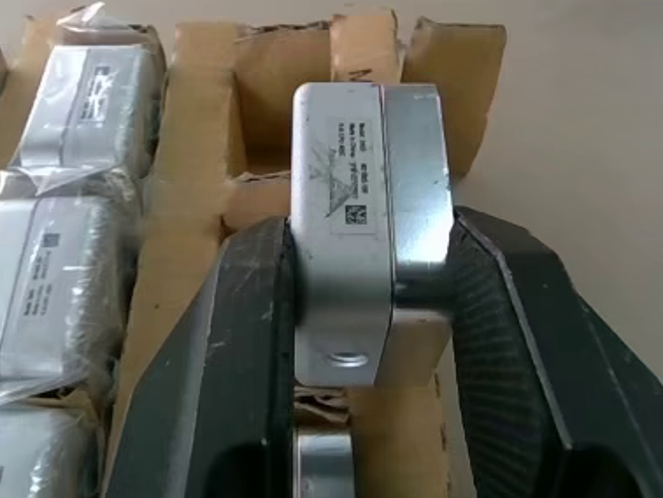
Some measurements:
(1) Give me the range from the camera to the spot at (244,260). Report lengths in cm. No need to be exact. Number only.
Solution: 8
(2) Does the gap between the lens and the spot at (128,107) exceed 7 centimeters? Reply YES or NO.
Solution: YES
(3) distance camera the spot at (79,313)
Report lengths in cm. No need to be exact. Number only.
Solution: 13
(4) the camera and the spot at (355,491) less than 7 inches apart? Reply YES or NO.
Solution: YES
